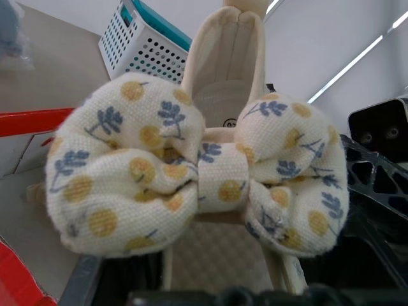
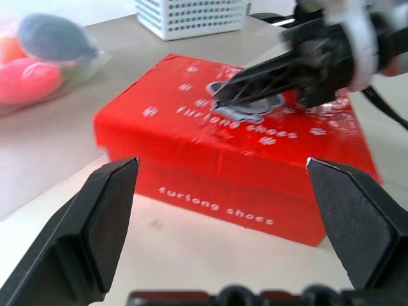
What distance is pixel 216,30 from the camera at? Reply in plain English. I'd estimate 0.555 meters.
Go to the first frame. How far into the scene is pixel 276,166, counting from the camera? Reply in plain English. Looks like 0.057 meters.
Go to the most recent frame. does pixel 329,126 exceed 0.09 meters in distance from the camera yes
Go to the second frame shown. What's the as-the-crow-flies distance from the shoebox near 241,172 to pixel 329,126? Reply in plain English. Just about 0.083 meters.
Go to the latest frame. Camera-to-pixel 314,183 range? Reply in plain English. Looks like 0.097 meters.
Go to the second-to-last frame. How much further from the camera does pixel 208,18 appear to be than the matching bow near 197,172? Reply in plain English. 0.051 meters more distance.
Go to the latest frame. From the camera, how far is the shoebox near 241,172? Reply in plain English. It's about 0.175 meters away.
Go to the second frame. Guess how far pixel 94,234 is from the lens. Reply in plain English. I'd estimate 0.062 meters.
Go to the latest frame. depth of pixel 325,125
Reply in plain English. Maybe 0.195 meters.
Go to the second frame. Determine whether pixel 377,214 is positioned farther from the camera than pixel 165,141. no
